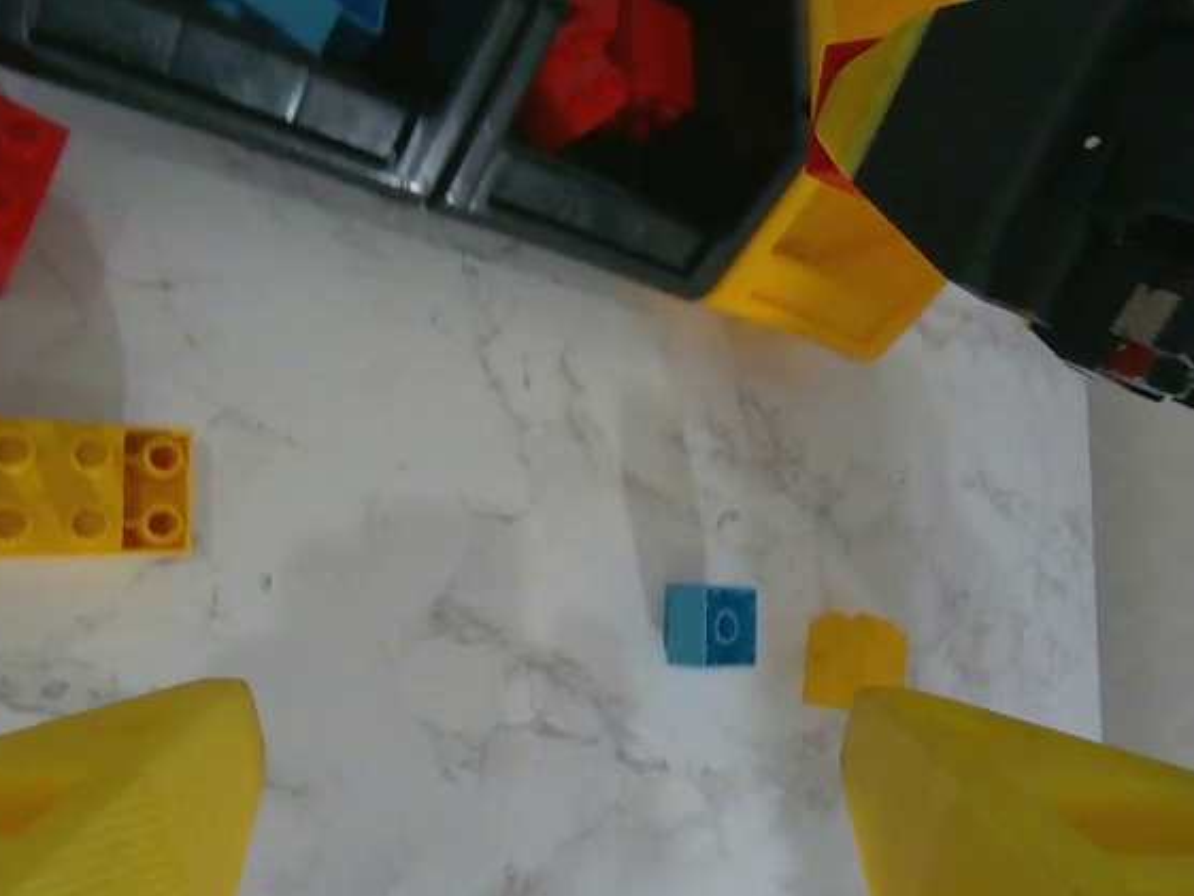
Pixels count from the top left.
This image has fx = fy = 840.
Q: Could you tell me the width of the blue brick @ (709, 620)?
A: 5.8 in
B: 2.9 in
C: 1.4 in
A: C
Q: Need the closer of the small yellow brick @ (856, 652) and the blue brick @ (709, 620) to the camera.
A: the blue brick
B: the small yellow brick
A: A
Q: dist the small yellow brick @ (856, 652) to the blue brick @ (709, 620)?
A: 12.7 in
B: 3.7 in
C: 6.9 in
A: B
